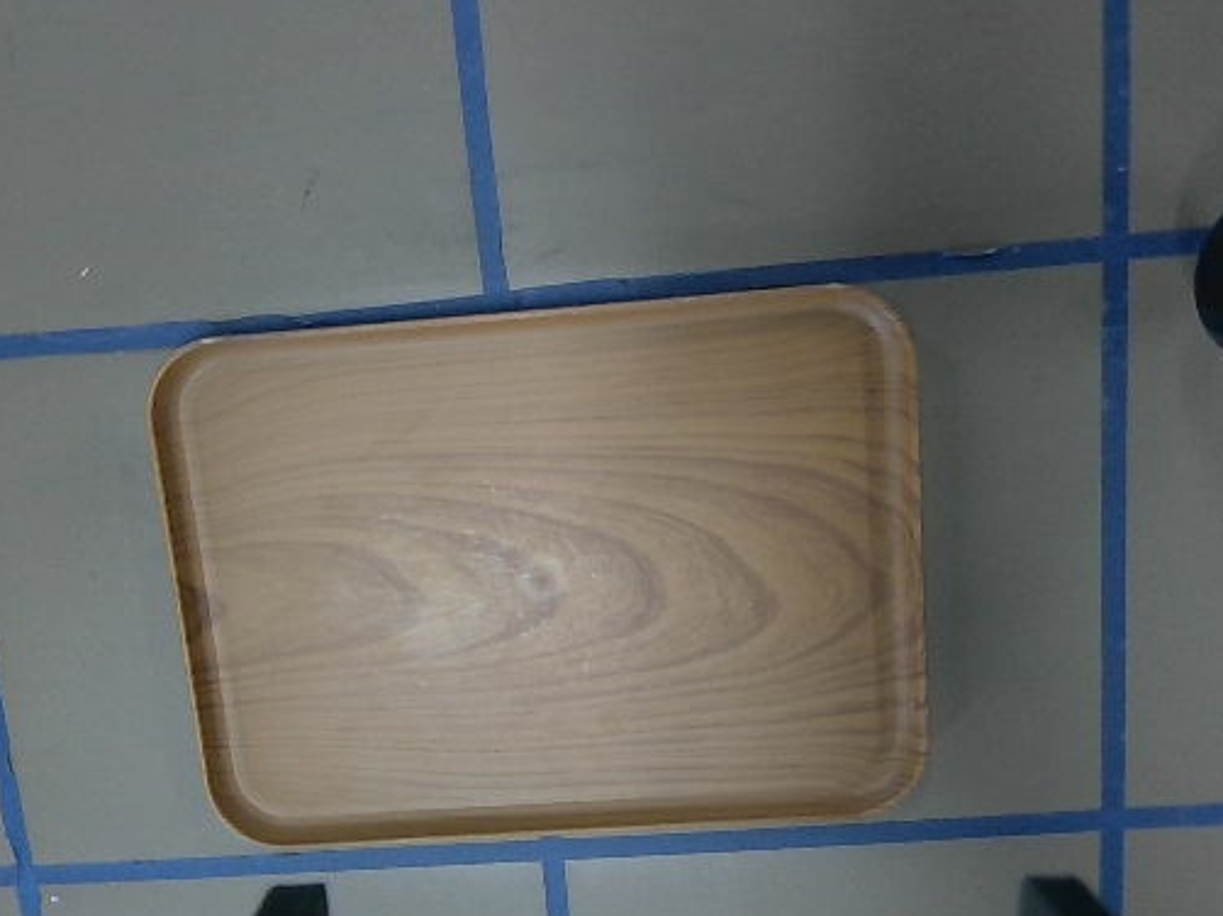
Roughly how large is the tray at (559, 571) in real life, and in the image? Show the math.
Physical span ≈ 31.0 cm
Edges: (179, 599), (920, 546)
Span in the image = √((920 − 179)² + (599 − 546)²) = 743 px
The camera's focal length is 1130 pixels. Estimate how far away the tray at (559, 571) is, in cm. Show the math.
Depth = focal length × physical span / span in the image = 1130 × 31.0 / 743 = 47.1 cm
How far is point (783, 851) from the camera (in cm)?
49.3
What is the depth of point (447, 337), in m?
0.455
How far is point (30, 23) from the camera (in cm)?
43.9
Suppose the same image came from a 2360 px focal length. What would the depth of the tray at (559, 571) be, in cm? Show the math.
Depth = focal length × physical span / span in the image = 2360 × 31.0 / 743 = 98.5 cm
